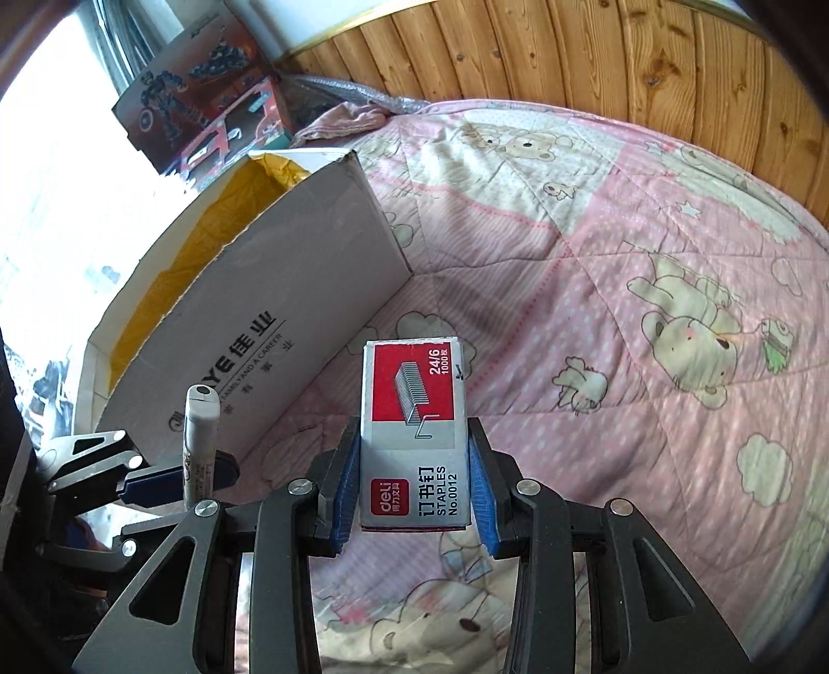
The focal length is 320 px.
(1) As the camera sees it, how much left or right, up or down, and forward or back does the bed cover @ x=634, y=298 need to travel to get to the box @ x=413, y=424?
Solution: 157 mm left, 60 mm down, 76 mm back
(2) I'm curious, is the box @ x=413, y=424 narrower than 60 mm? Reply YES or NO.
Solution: YES
